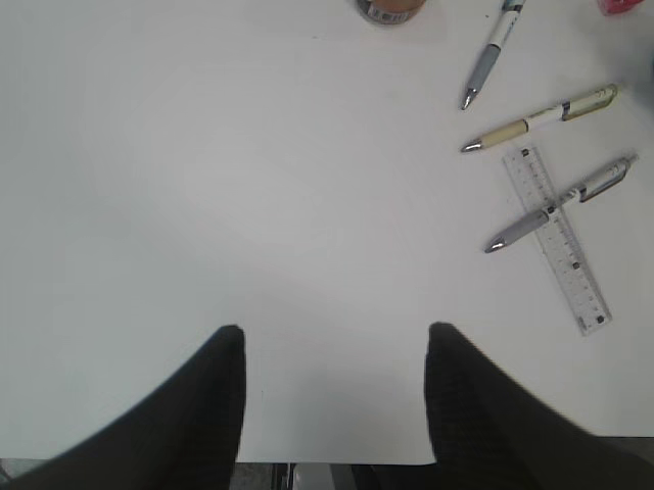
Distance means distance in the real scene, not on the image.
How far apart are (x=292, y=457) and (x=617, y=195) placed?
32.9 cm

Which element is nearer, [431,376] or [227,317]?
[431,376]

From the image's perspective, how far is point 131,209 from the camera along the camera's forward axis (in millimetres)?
371

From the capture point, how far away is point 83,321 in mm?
364

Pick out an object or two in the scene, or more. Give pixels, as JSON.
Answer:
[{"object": "clear ruler", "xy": [561, 240]}]

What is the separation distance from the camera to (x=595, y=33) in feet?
1.365

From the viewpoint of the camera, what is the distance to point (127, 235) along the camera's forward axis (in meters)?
0.370

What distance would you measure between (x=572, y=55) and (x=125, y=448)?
44.6cm

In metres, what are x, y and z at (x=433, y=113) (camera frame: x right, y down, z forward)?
(0.084, -0.091, 0.398)

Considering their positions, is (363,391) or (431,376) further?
(363,391)

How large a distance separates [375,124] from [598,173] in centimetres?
18.5

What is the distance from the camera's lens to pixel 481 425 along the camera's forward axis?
83 millimetres

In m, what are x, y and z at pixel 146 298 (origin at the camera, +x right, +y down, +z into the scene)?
(-0.132, 0.051, 0.369)

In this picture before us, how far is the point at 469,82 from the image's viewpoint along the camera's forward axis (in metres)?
0.396

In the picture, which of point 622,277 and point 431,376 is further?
point 622,277

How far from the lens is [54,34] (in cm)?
37.3

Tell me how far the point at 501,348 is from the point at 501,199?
4.62 inches

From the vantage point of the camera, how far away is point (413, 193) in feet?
1.291
